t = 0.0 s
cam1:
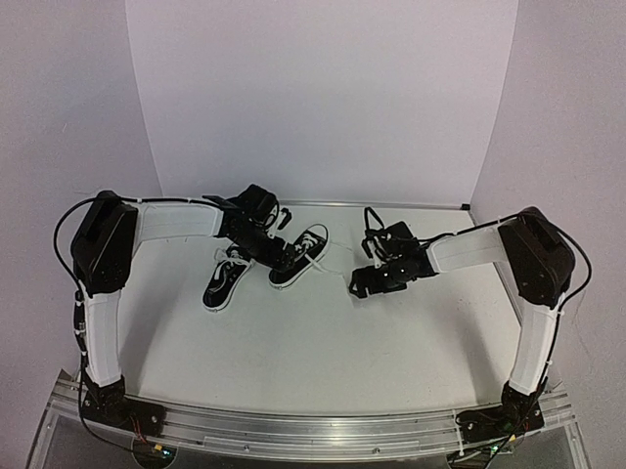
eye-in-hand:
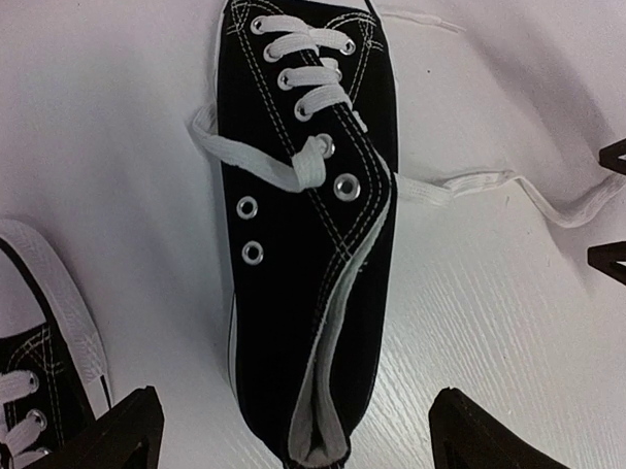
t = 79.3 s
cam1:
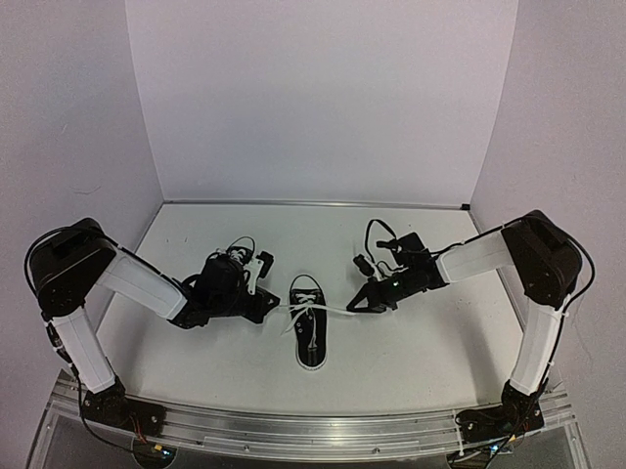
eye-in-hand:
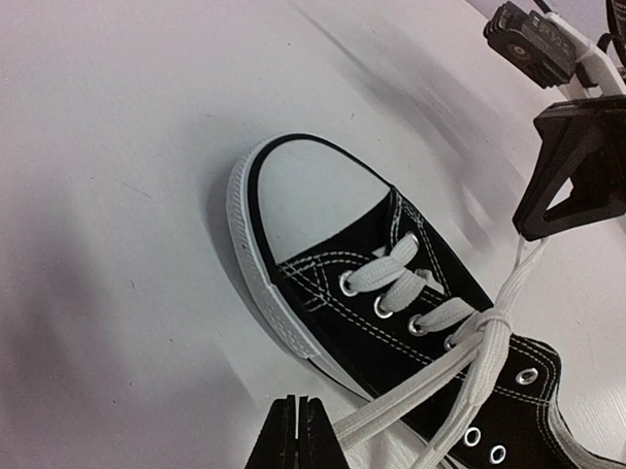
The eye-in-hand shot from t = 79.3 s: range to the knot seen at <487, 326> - 112 millimeters
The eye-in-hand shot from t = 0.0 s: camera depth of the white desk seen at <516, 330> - 179 millimeters
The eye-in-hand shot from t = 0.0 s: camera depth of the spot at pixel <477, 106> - 191 millimeters
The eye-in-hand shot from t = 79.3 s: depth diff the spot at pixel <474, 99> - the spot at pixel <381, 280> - 184 millimeters
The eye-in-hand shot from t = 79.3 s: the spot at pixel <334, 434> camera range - 72 millimeters
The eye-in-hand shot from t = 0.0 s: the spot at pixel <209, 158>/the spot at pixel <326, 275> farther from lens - The spot at pixel <209, 158>
